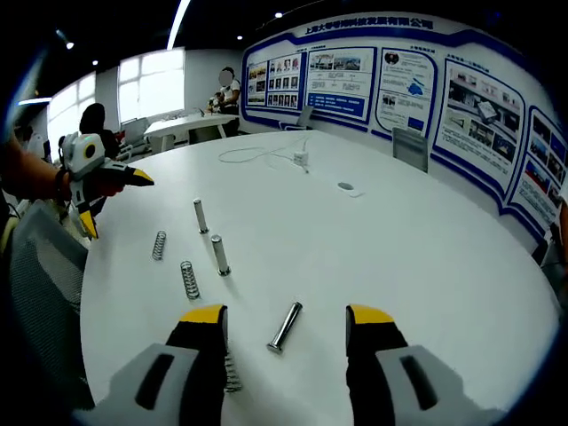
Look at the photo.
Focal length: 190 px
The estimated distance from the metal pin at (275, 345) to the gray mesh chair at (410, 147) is 154.5 cm.
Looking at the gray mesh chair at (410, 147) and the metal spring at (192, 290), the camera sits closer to the metal spring.
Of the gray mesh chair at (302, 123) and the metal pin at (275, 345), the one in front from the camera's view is the metal pin.
